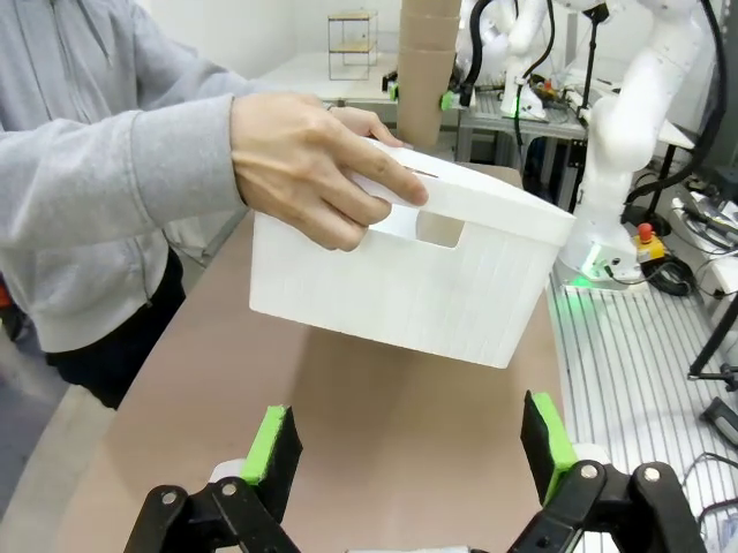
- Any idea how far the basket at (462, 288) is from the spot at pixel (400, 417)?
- approx. 23.8 cm
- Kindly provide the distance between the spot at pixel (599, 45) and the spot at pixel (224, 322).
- approx. 356.3 cm
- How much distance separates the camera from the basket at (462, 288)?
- approx. 33.4 cm
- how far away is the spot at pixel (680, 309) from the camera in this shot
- approx. 81.5 cm
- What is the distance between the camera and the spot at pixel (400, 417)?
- approx. 50.4 cm
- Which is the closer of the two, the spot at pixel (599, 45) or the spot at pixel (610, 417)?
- the spot at pixel (610, 417)
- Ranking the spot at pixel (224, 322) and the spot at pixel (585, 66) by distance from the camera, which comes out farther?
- the spot at pixel (585, 66)
